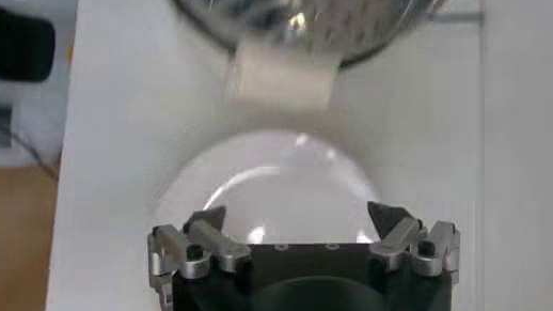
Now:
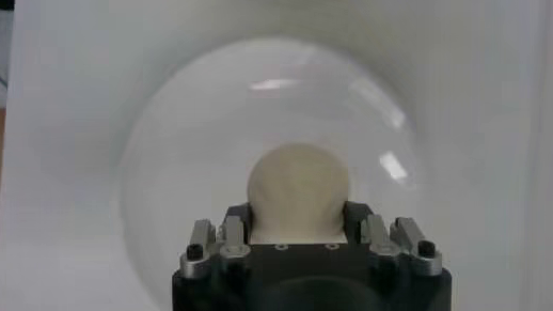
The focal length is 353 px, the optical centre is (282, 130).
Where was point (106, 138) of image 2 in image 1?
[134, 215]
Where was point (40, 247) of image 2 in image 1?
[80, 307]
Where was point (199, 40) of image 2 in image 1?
[208, 134]
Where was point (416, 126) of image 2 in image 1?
[383, 196]
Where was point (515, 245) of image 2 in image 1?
[470, 291]
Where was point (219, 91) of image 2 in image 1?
[224, 176]
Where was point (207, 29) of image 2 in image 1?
[214, 126]
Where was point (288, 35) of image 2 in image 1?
[278, 128]
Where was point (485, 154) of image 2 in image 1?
[440, 216]
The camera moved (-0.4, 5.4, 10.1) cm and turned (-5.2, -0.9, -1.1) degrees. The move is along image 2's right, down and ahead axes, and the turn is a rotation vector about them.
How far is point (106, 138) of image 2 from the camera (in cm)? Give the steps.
Match in image 1: (134, 215)
Lens distortion: small
Without the rotation = (134, 215) rotated by (5.2, 0.9, 1.1) degrees = (142, 179)
Disparity in y = 179 - 138 = 41 px
Pixels from centre = 179 - 130 = 49 px
Depth = (focal length * move down - pixels from centre * move ahead) / disparity = (353 * 5.4 - 49 * 10.1) / 41 = (1906.2 - 494.9) / 41 = 1411.3 / 41 = 34.4 cm
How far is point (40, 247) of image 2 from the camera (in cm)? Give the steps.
Match in image 1: (80, 307)
Lens distortion: small
Without the rotation = (80, 307) rotated by (5.2, 0.9, 1.1) degrees = (92, 264)
Disparity in x = 92 - 40 = 52 px
Pixels from centre = 92 - 282 = -190 px
Depth = (focal length * move right - pixels from centre * move ahead) / disparity = (353 * (-0.4) - (-190) * 10.1) / 52 = (-141.2 - (-1919)) / 52 = 1777.8 / 52 = 34.2 cm
